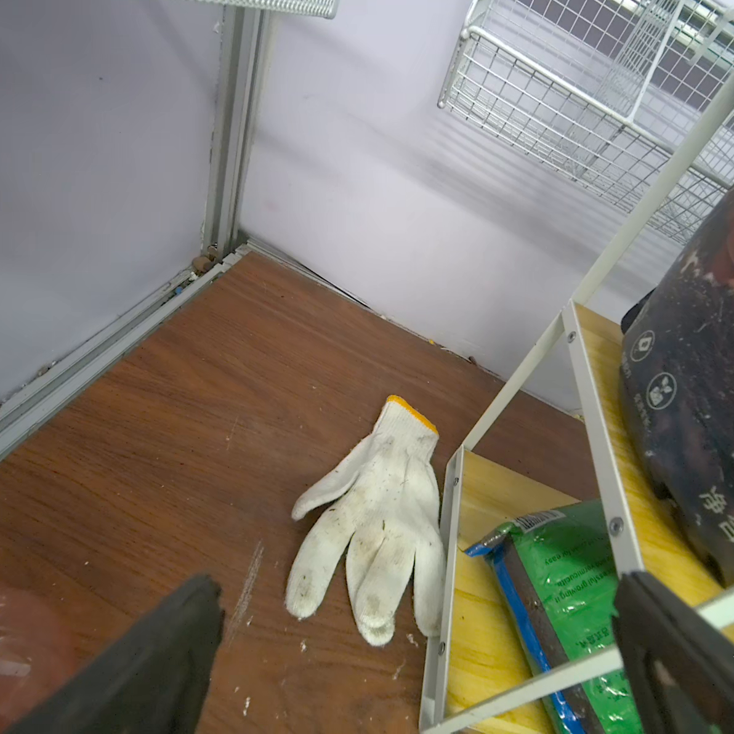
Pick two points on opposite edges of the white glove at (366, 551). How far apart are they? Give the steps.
Actual size ≈ 16.8 cm
Edge pixels: (360, 634), (377, 419)
Size in pixels = sqrt((377 - 360)^2 + (634 - 419)^2) = 216 px
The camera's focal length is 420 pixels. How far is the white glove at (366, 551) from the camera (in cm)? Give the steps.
Distance from the camera = focal length * actual size / size in pixels = 420 * 16.8 / 216 = 32.7 cm
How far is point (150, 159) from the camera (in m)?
0.381
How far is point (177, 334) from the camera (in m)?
0.395
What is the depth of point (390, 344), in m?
0.518
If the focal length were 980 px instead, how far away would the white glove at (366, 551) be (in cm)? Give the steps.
Distance from the camera = focal length * actual size / size in pixels = 980 * 16.8 / 216 = 76.2 cm
